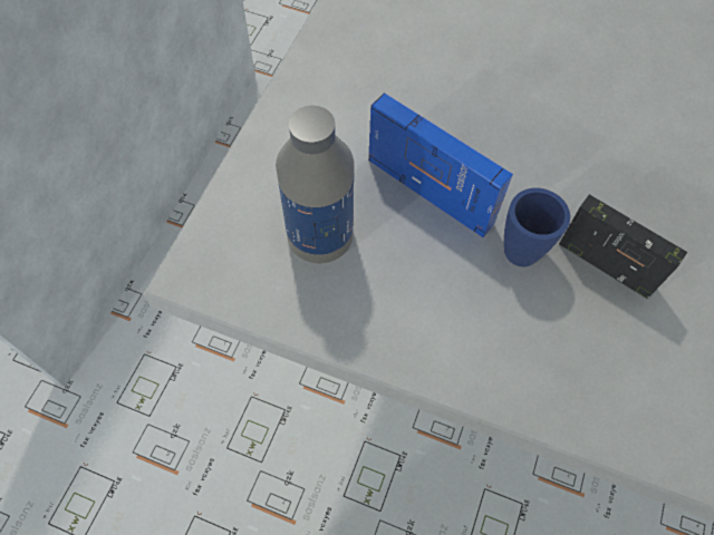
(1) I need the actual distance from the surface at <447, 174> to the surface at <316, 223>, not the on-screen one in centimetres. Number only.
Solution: 11.5
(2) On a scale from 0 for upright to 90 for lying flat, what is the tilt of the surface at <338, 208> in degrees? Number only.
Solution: 0
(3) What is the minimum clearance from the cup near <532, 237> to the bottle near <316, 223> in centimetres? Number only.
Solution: 11.7
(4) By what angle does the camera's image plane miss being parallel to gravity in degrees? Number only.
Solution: 63
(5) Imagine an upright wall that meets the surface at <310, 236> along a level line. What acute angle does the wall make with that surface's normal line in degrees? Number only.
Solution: 90
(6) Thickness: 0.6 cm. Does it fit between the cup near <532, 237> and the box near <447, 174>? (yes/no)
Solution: Yes.
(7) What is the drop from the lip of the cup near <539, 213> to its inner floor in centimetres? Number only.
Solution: 5.4
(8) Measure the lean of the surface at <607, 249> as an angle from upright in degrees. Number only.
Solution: 0
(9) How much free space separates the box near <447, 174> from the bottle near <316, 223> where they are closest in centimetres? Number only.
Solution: 5.6
